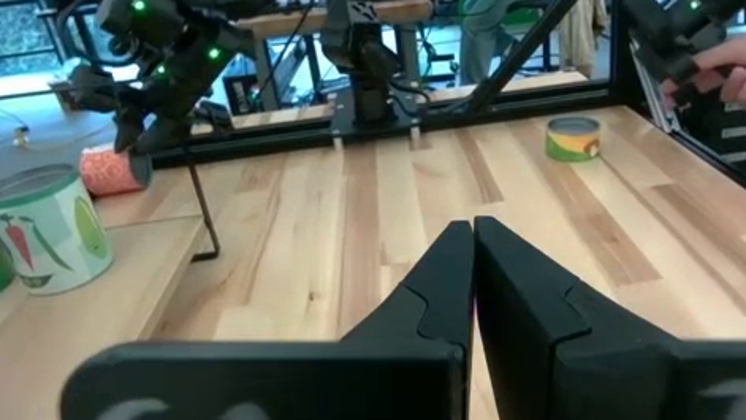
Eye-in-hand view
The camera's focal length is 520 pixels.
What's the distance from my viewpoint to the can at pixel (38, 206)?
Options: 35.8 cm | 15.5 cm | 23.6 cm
35.8 cm
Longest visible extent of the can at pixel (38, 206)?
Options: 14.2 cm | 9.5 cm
9.5 cm
